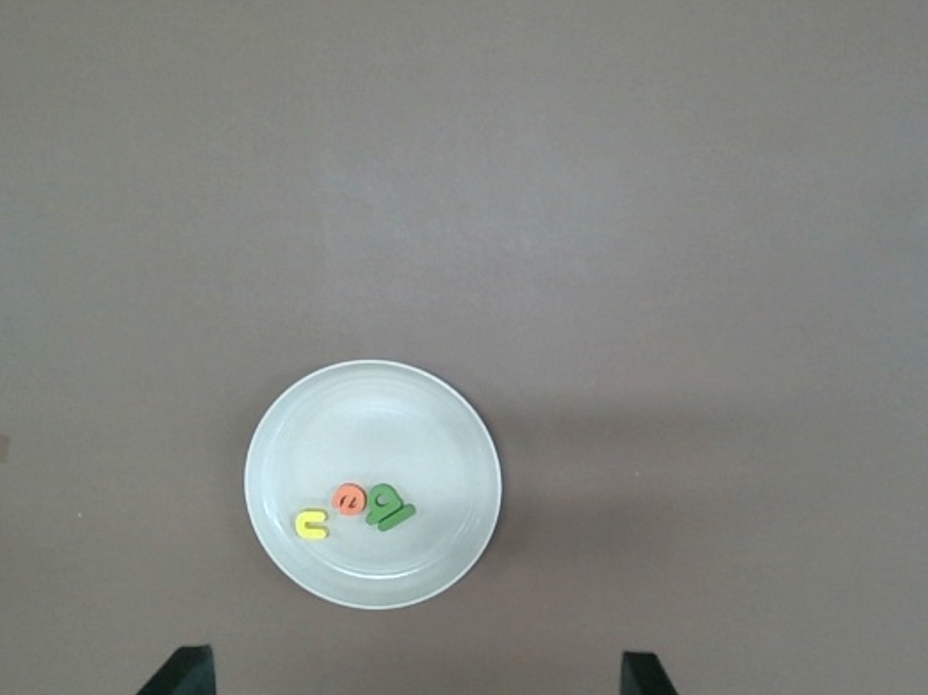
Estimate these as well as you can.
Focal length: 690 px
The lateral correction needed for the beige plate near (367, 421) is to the left.
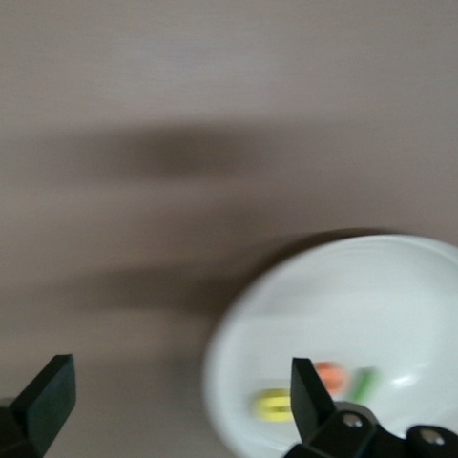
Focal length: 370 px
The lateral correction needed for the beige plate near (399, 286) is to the right.
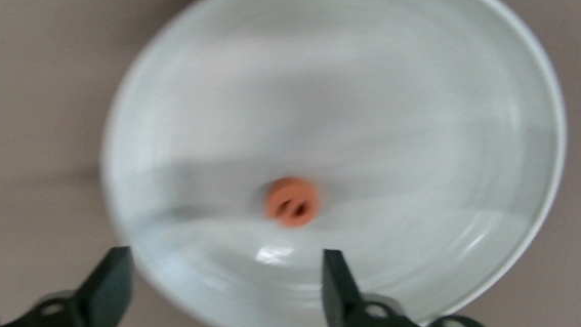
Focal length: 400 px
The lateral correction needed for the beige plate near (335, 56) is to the right.
